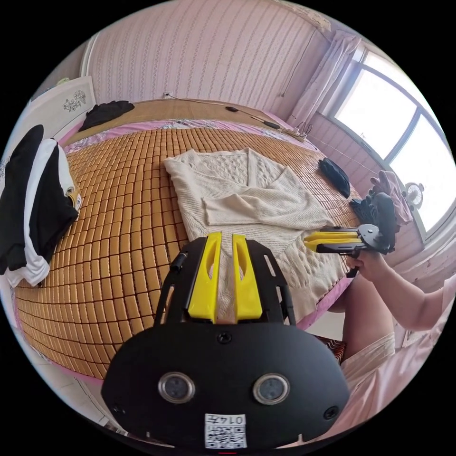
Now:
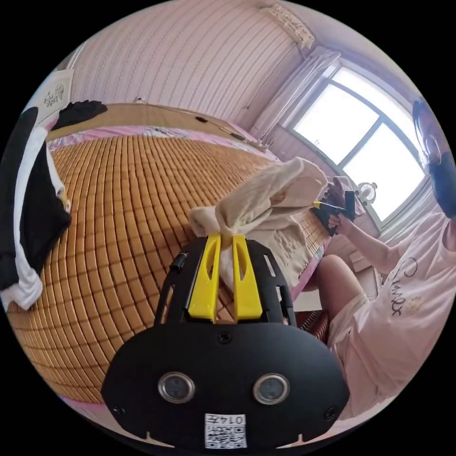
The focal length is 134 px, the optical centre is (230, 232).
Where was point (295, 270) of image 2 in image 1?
[315, 291]
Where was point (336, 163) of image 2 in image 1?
[382, 157]
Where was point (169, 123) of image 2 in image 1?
[195, 115]
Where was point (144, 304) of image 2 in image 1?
[121, 299]
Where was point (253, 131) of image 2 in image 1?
[291, 120]
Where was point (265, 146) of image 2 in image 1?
[303, 135]
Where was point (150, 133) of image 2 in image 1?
[171, 126]
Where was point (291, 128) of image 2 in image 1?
[332, 117]
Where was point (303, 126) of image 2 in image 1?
[344, 114]
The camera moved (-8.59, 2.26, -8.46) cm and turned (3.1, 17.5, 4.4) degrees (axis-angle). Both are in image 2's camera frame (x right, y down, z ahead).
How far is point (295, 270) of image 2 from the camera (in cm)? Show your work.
Match in image 1: (315, 291)
Lens distortion: too large to triangulate
Estimated depth ≈ 42.3 cm
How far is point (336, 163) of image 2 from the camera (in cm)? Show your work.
Match in image 1: (382, 157)
Lens distortion: too large to triangulate
Estimated depth ≈ 150.0 cm
